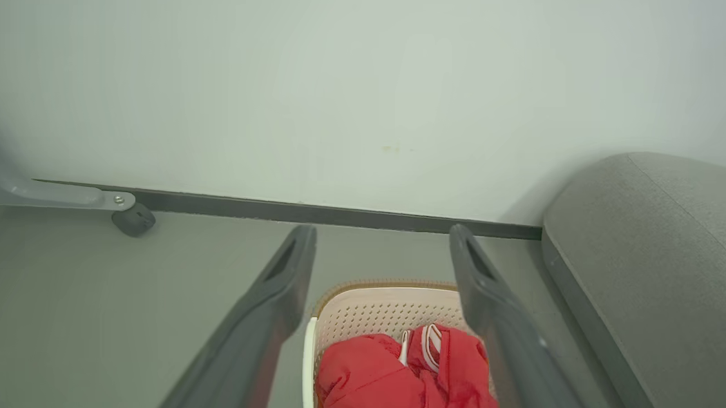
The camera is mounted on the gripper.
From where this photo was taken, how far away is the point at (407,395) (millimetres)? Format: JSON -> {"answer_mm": 401}
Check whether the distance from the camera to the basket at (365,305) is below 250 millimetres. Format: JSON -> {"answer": false}
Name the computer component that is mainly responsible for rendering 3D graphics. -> The graphics card (GPU)
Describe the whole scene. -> A gripper's two dark fingers reach over a pale, perforated basket holding red fabric with white stripes. The basket is on a grey floor near a white wall with a dark baseboard. A grey upholstered piece is on the right, and a caster on a light grey leg is on the left.
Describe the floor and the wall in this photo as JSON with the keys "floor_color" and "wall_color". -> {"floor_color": "grey", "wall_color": "white"}
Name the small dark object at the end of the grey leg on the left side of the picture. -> A caster wheel
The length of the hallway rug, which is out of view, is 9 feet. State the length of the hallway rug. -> The hallway rug is 9 feet long.
